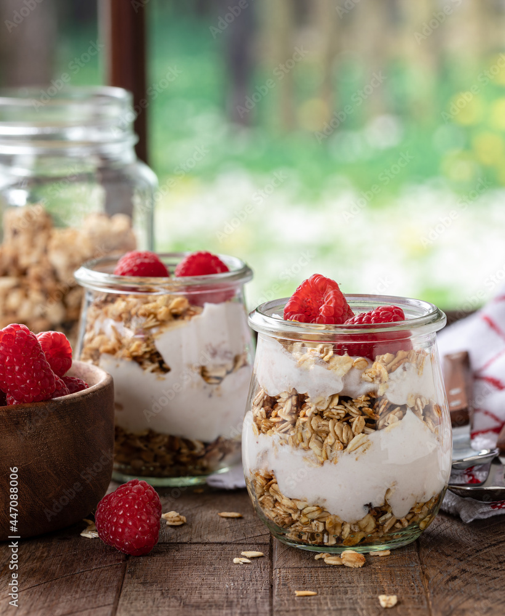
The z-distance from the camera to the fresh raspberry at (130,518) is 39.1 cm.
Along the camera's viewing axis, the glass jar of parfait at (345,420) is 38.1 cm out.
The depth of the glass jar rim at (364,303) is 42.0 cm.
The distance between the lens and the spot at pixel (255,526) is 41.9 cm.
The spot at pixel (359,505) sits 38.6 cm from the camera.
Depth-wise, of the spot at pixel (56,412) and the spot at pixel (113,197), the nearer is the spot at pixel (56,412).
